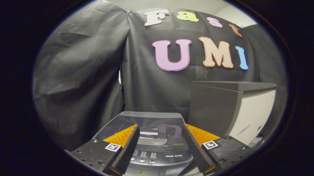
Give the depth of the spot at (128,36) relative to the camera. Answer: 22.9 inches
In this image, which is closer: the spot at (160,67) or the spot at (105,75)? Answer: the spot at (105,75)
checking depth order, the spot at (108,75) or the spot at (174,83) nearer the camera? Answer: the spot at (108,75)
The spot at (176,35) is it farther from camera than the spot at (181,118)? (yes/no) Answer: yes
